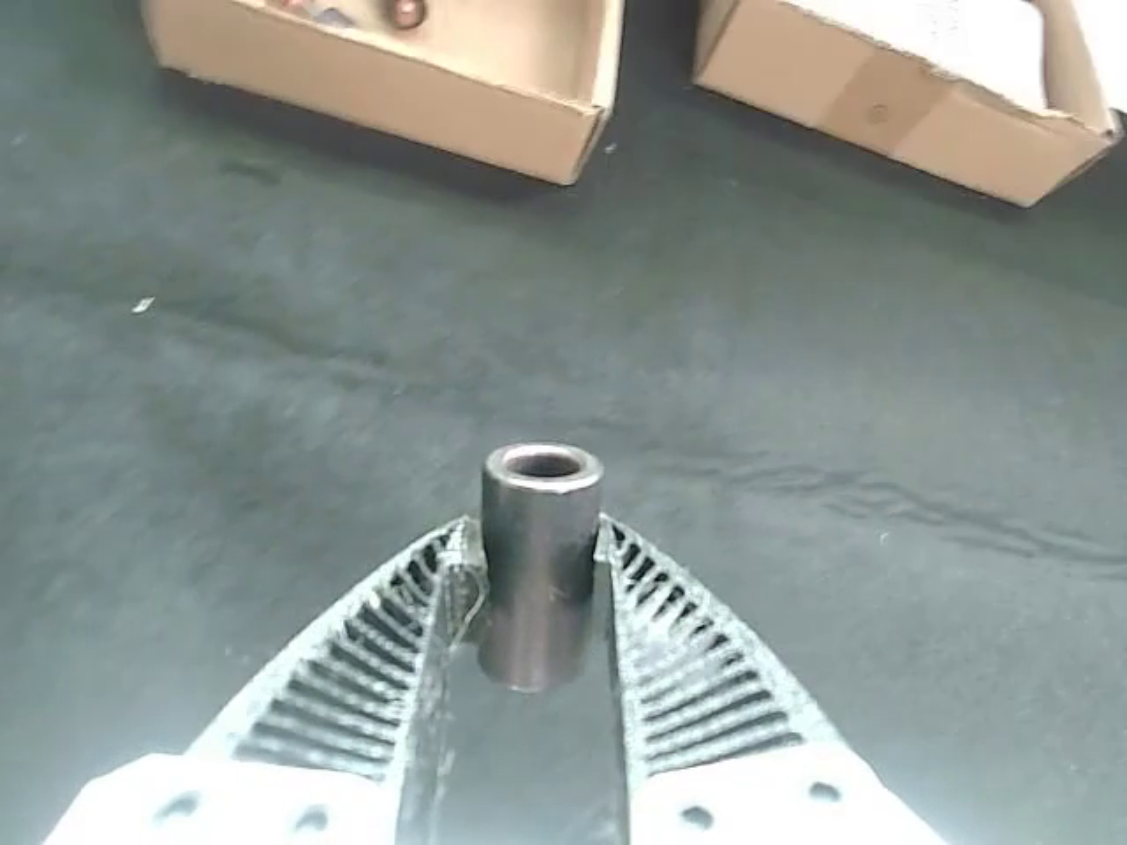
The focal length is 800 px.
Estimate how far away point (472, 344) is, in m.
0.275
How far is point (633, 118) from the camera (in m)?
0.342
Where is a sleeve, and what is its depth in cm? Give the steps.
Position in the image: (541, 580)
Opposite edges: (528, 692), (544, 445)
Size in pixels = sqrt((544 - 528)^2 + (692 - 445)^2) = 248 px
Real size: about 4.0 cm
Depth = focal length * real size / size in pixels = 800 * 4.0 / 248 = 12.9 cm
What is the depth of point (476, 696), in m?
0.226
